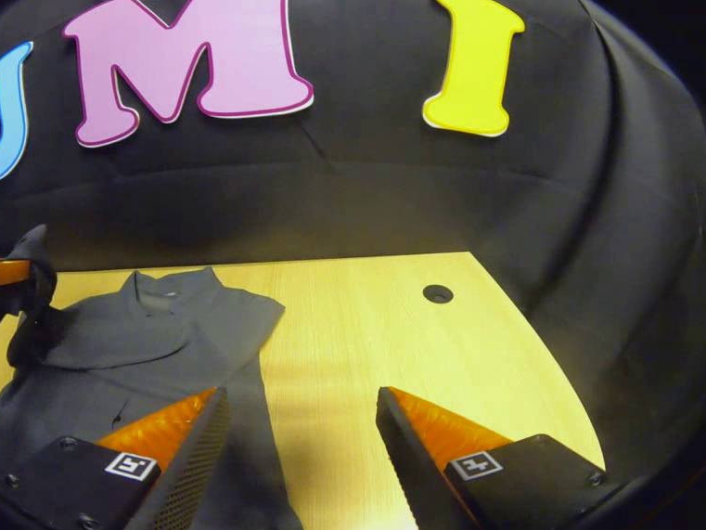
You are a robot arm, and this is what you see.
A string stretched from the spot at [96, 239] to the spot at [173, 84] would measure three hundred ninety-one millimetres.
Between the spot at [369, 372] and the spot at [222, 276], the lens is nearest to the spot at [369, 372].
As the crow flies, the spot at [369, 372] to the spot at [253, 286] is two hundred seventy-eight millimetres.
The spot at [96, 239] sits deeper in the scene than the spot at [173, 84], by one hundred fifty-six millimetres.
The distance from the camera to the spot at [347, 211] comes out to five hundred eleven millimetres.
Of the spot at [253, 286] and the spot at [296, 352], the one farther from the camera is the spot at [253, 286].
